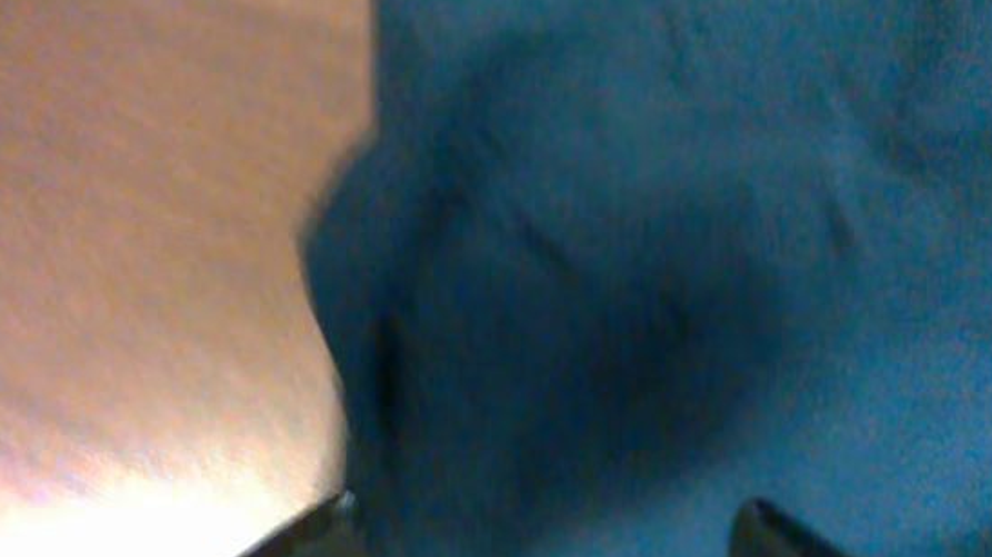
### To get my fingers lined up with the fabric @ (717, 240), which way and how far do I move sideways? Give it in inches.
right by 2.7 inches

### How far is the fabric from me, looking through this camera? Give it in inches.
~9.4 inches

